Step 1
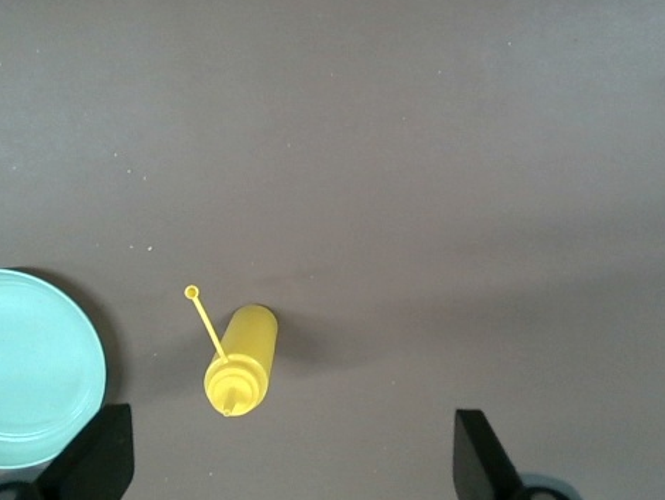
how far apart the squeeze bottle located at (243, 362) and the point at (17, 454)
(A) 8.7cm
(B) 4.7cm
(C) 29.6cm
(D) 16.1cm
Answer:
C
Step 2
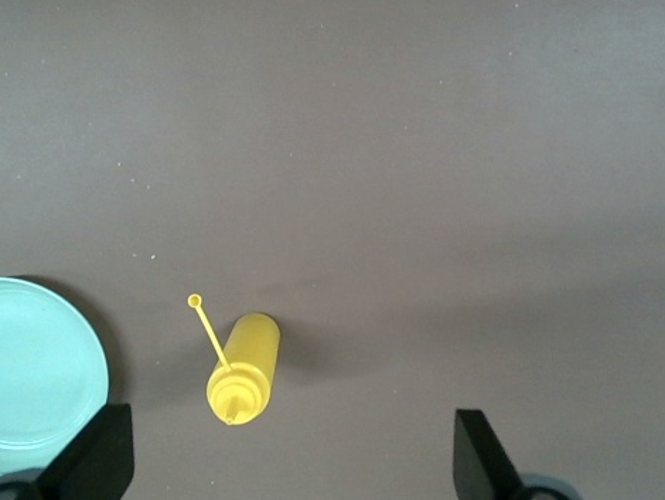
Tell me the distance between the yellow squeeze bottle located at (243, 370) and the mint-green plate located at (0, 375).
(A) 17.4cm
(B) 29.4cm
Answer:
B
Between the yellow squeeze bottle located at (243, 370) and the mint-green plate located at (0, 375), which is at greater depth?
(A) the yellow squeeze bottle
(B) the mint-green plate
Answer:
B
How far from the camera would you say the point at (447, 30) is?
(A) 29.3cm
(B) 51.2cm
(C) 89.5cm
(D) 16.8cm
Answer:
B
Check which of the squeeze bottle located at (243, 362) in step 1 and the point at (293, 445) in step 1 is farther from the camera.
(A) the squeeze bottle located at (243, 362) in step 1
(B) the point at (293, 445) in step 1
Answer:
B
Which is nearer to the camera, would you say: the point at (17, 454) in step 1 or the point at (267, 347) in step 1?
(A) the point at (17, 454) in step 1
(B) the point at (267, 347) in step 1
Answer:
B
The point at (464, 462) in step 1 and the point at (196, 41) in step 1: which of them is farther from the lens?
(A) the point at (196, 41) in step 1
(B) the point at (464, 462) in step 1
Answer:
A
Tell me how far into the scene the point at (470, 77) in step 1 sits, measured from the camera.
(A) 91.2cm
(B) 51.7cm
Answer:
B
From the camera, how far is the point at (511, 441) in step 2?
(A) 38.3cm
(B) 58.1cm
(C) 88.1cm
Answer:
B
